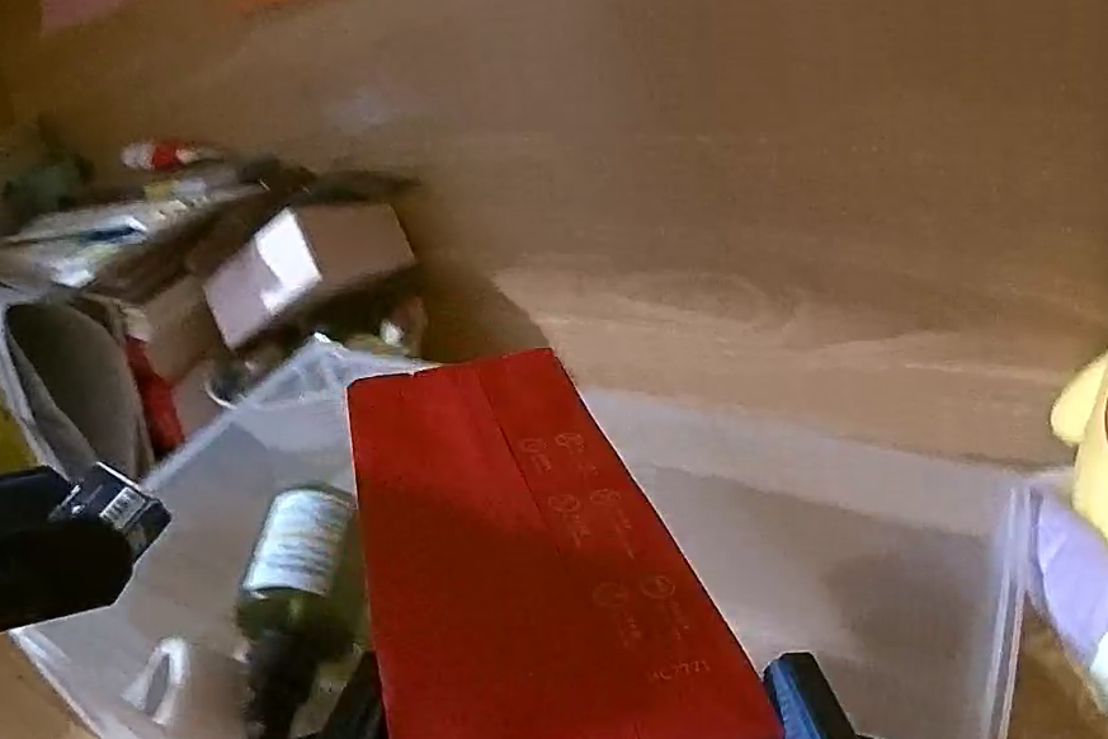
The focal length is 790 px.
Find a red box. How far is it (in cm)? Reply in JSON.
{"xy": [584, 726], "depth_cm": 10.5}
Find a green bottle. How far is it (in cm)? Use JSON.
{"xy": [302, 584], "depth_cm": 23.3}
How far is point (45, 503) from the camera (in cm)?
16.5
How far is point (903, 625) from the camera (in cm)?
23.8
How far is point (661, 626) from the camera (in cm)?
12.0
